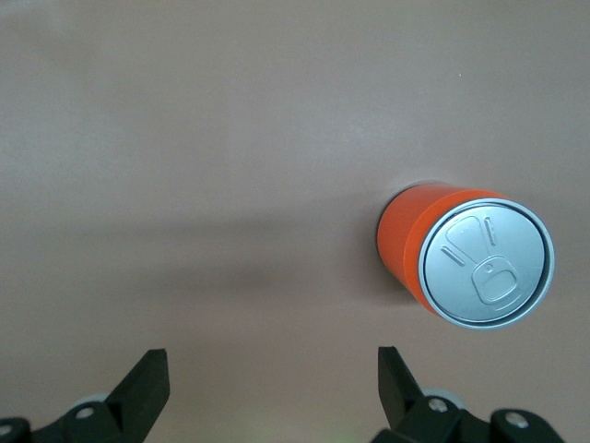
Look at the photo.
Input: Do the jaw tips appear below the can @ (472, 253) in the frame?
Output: Yes.
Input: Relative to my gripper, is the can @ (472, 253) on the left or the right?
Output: That's right.
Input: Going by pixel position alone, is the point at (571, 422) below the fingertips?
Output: Yes.
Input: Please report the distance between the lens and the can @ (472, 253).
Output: It's roughly 43 centimeters from the lens.
